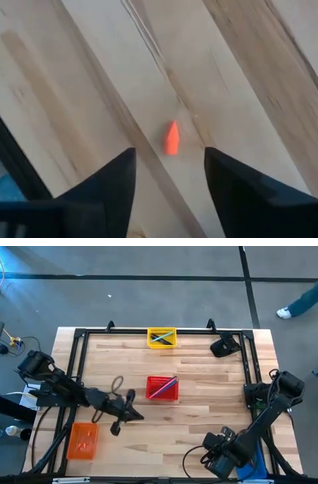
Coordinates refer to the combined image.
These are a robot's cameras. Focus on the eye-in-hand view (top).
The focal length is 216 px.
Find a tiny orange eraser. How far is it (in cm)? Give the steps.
Position in the image: (171, 137)
Edges: (170, 155), (173, 121)
Apparent size = √((173 − 170)² + (155 − 121)²) = 34 px
True size ≈ 2.7 cm
Distance = focal length × true size / apparent size = 216 × 2.7 / 34 = 17.2 cm
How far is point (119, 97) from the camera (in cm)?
16.5
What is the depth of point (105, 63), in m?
0.163
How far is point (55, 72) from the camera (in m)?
0.166
